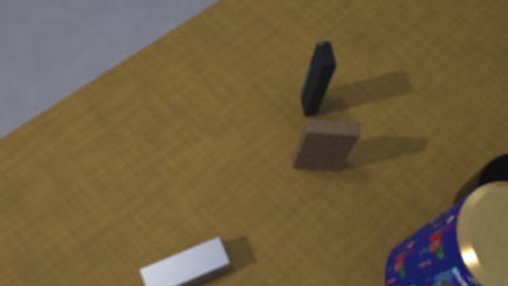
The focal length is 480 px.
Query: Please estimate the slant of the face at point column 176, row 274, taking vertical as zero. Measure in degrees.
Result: 90 degrees
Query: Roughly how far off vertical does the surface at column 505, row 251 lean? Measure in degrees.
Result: 90 degrees
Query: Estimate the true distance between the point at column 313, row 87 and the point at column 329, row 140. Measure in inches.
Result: 2 inches
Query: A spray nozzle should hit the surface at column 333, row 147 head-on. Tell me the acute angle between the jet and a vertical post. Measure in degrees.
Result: 90 degrees
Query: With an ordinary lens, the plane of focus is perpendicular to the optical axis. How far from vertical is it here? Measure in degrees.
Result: 64 degrees
